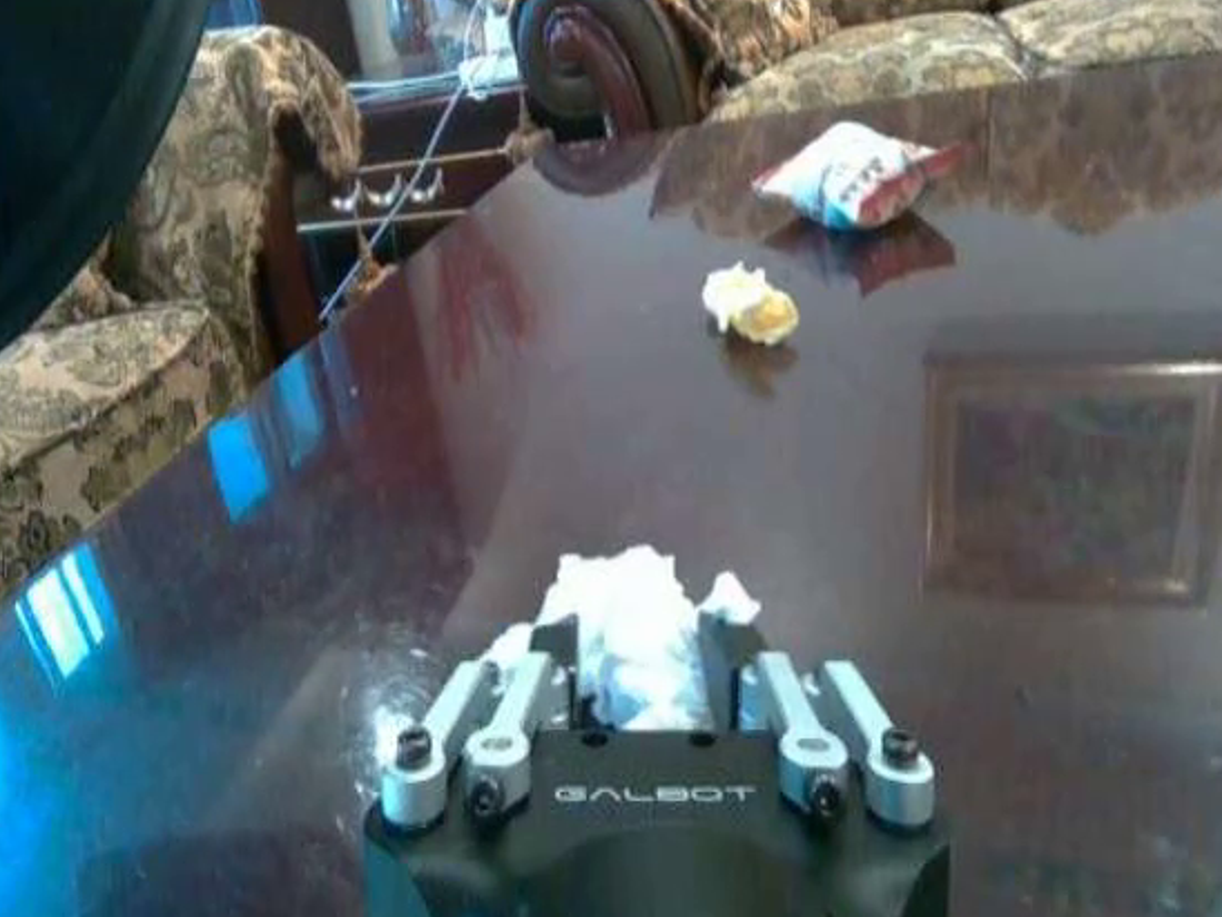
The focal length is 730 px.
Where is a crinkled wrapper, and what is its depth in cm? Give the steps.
Position in the image: (852, 170)
Endpoints: (839, 229), (867, 128)
Size in the image = sqrt((867 - 839)**2 + (229 - 128)**2) = 105 px
True size ~ 6.6 cm
Distance = focal length * true size / size in the image = 730 * 6.6 / 105 = 45.9 cm
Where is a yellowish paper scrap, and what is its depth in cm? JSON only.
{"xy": [750, 304], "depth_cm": 37.0}
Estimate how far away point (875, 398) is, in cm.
29.7
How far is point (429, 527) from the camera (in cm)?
28.9
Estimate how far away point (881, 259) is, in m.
0.419
